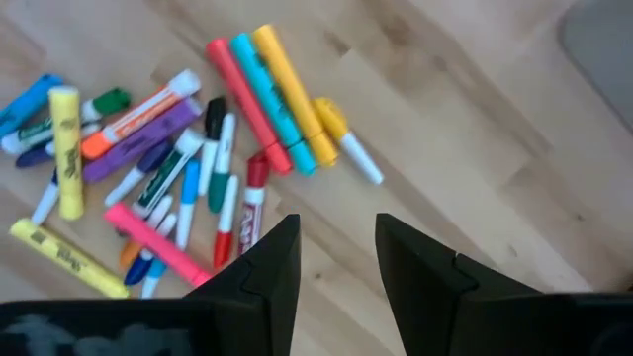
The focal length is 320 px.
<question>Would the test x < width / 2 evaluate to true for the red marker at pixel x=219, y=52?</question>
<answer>Yes.</answer>
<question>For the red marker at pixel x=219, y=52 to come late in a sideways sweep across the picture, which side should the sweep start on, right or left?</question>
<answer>Right.</answer>
